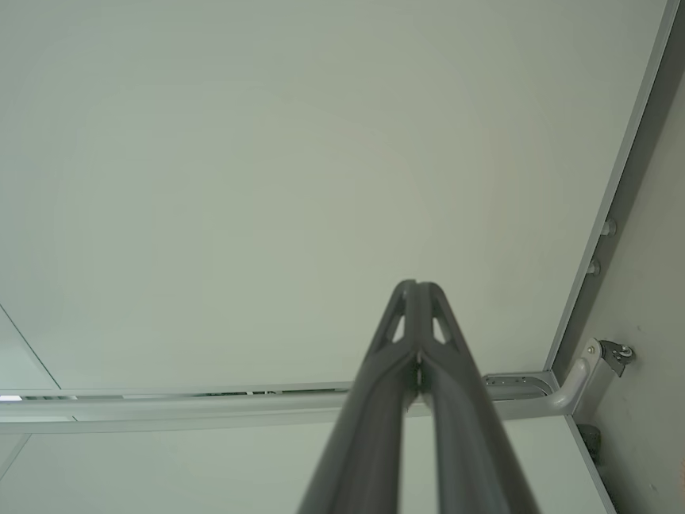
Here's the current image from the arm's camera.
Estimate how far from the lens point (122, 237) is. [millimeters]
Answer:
727 mm
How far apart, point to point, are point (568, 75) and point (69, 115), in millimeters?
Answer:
733 mm
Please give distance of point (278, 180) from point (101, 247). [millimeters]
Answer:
337 mm
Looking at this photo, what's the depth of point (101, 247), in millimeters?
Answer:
737 mm
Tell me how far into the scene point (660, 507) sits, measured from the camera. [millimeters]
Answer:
582 mm
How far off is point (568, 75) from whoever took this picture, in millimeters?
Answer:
533 mm
